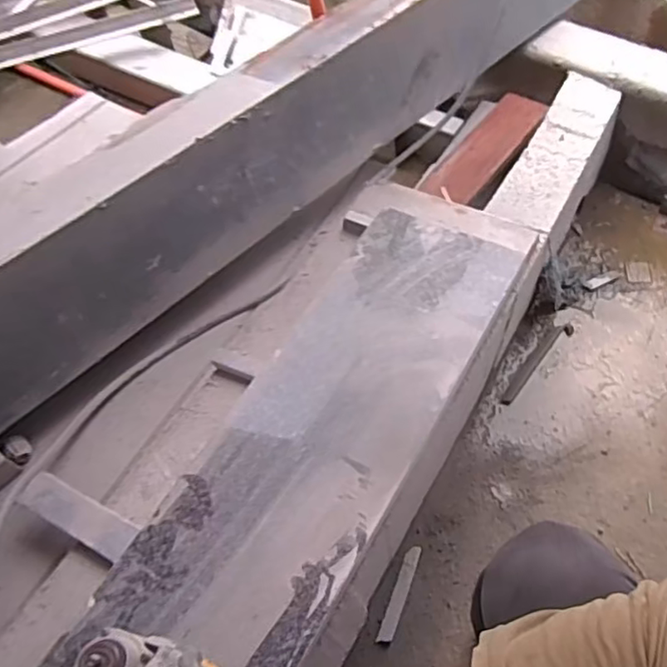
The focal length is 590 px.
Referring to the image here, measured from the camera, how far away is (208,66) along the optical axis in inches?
55.82

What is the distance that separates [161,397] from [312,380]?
231mm

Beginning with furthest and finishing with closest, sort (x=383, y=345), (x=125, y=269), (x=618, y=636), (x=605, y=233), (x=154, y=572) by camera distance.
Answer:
(x=605, y=233) → (x=125, y=269) → (x=383, y=345) → (x=154, y=572) → (x=618, y=636)

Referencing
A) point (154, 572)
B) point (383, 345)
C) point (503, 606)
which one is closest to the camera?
point (503, 606)

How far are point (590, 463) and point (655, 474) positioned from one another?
10.7cm

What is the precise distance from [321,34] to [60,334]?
1.784 ft

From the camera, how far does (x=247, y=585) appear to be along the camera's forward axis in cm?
59.5

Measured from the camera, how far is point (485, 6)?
3.353 feet

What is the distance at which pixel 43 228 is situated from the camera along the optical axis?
0.746 metres

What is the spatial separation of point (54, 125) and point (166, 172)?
0.391m

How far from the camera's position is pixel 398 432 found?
663 mm

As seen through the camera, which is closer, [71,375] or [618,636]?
[618,636]

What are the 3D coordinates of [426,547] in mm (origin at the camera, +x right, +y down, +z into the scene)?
(141, 325, 843)

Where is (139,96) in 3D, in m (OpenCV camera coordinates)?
(-0.382, -0.481, 1.487)

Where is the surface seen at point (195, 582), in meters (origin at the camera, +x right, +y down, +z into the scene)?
(-0.133, 0.255, 0.607)

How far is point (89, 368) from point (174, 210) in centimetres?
22.7

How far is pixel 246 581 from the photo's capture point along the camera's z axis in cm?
59.8

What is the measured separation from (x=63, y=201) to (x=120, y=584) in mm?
423

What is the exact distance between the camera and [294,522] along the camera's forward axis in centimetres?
62.9

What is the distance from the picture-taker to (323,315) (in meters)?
0.791

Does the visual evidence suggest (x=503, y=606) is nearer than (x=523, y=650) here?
No

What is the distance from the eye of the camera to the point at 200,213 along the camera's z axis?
845 mm

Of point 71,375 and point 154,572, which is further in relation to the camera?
point 71,375
